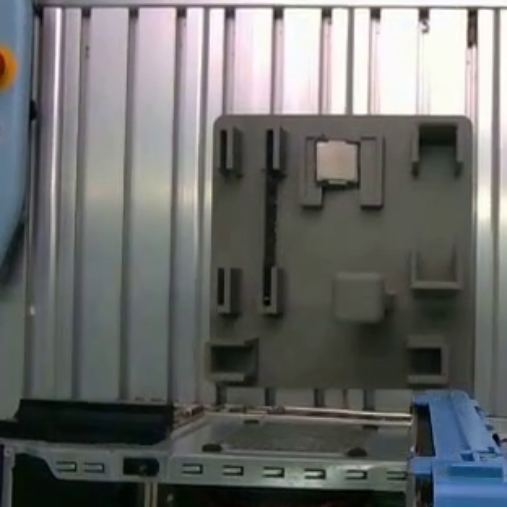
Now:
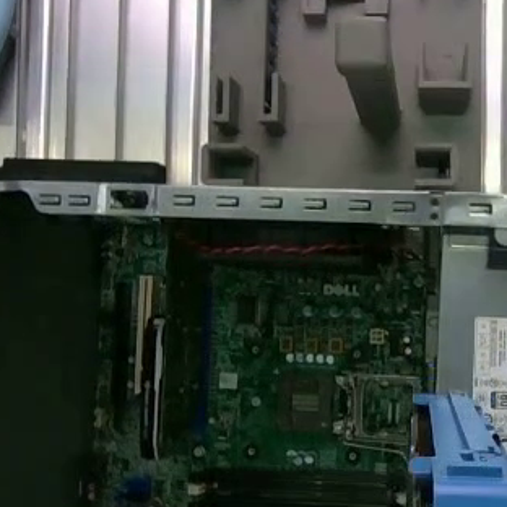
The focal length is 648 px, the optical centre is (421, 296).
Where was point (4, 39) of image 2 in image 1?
[14, 228]
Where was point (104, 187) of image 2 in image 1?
[117, 454]
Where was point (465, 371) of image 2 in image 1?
out of view
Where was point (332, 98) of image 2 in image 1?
[328, 282]
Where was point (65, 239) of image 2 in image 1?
hidden
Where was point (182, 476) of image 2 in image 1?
out of view
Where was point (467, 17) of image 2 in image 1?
[457, 203]
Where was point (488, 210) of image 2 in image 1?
hidden
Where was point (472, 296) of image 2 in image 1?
out of view
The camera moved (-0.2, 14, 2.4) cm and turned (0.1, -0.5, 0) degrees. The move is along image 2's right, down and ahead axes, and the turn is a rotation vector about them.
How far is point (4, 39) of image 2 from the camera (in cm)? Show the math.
In image 1: (14, 228)
Lens distortion: too large to triangulate
Depth ≈ 47.6 cm
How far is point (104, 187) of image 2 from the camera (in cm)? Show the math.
In image 1: (117, 454)
Lens distortion: small
Without the rotation = (117, 454) rotated by (-0.1, 0.5, 0) degrees = (124, 455)
Shift in y = 455 - 187 = 268 px
Pixels from centre = 455 - 296 = 159 px
Depth = (focal length * move down - pixels from centre * move ahead) / shift = (648 * 14 - 159 * 2.4) / 268 = (9072 - 381.6) / 268 = 8690.4 / 268 = 32.4 cm
